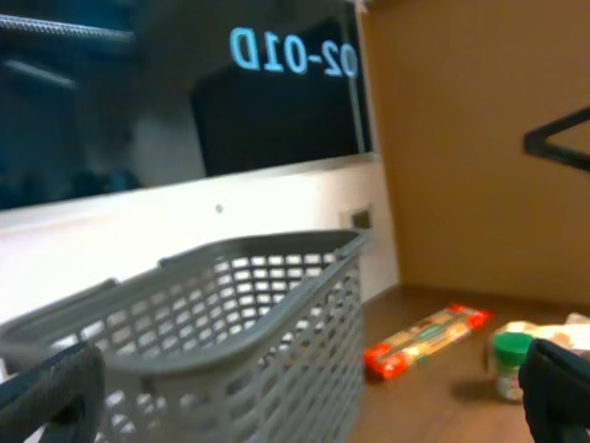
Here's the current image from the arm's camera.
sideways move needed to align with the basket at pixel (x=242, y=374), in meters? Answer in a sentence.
It comes to 0.063 m left.

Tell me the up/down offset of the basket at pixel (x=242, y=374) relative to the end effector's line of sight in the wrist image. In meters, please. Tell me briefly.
About 0.163 m down.

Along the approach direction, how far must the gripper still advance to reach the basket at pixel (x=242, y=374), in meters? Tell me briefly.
0.149 m in the pointing direction.

